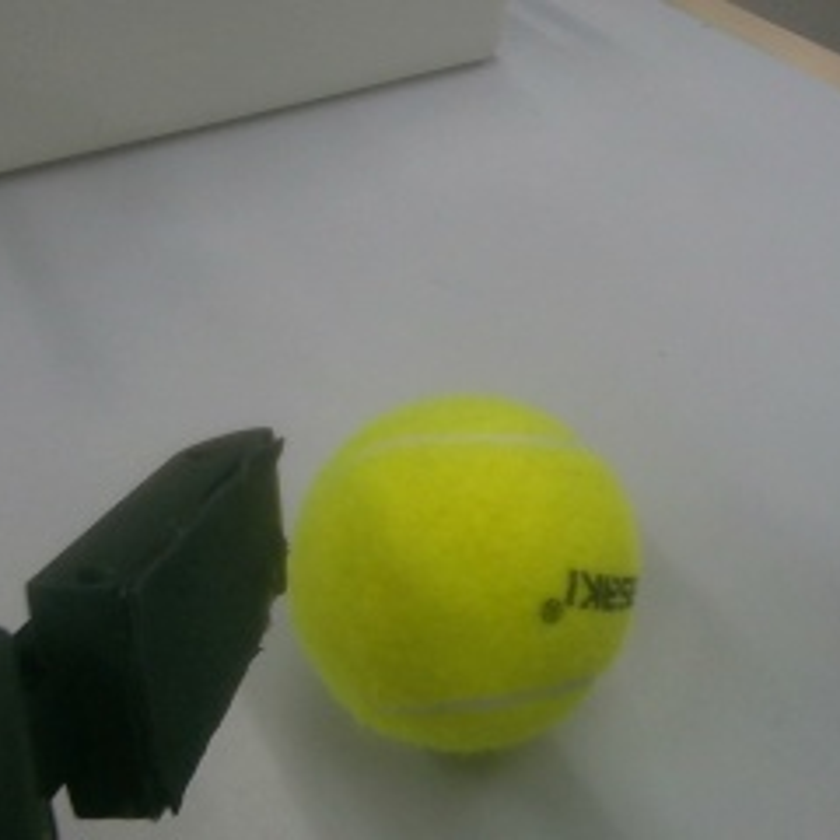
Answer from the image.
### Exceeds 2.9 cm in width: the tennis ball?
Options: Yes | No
Yes

